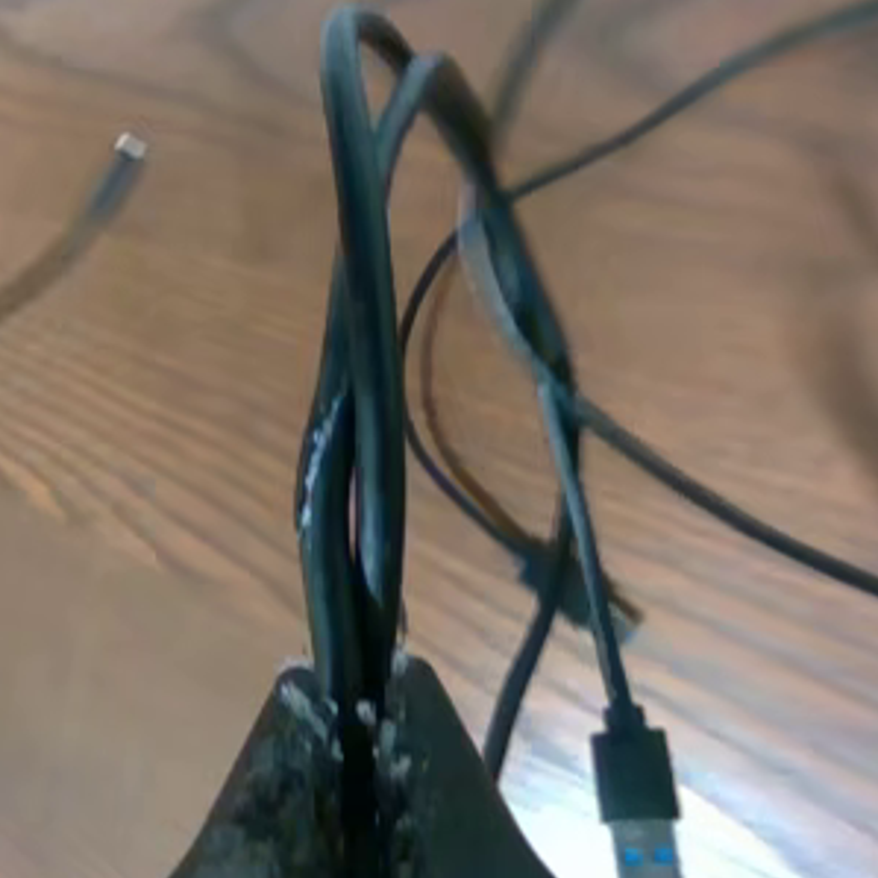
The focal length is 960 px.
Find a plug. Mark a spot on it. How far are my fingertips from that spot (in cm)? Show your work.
Where the fingertips would meet: pixel (332, 753), depth ~ 9.5 cm
Plug: pixel (632, 773), depth ~ 29.4 cm
Ahead = object depth - fingertip depth = 29.4 - 9.5 = 19.9 cm
Right of the fingertips ~ 9.3 cm
Down from the fingertips ~ 8.0 cm
Distance = sqrt(ahead**2 + right**2 + down**2) = sqrt(19.9**2 + 9.3**2 + 8.0**2) = 23.4 cm
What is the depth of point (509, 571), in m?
0.331
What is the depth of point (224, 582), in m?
0.405
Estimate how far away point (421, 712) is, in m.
0.079
